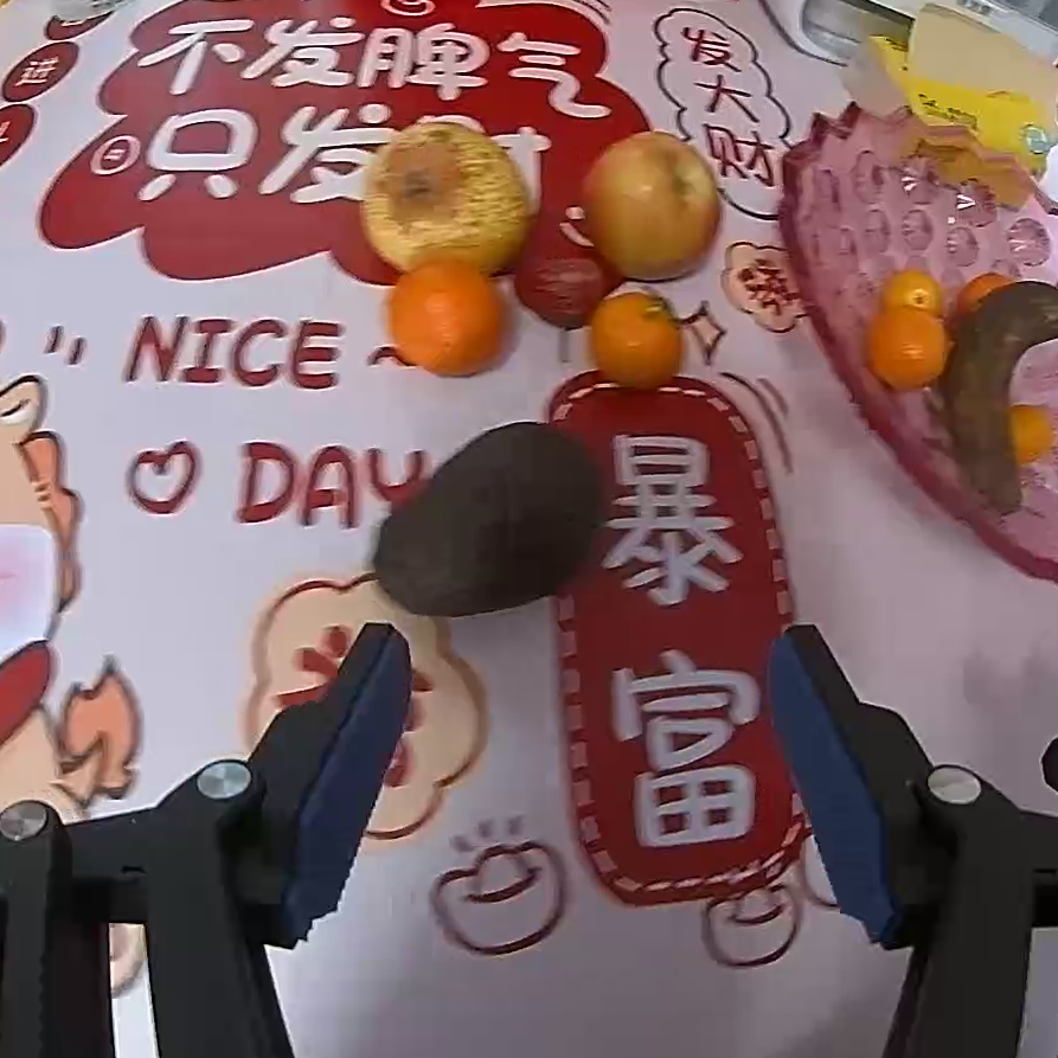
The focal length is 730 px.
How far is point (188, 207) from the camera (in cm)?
29.7
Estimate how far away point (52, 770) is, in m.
0.188
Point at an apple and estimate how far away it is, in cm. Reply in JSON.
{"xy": [653, 206], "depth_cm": 29.1}
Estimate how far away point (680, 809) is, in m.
0.237
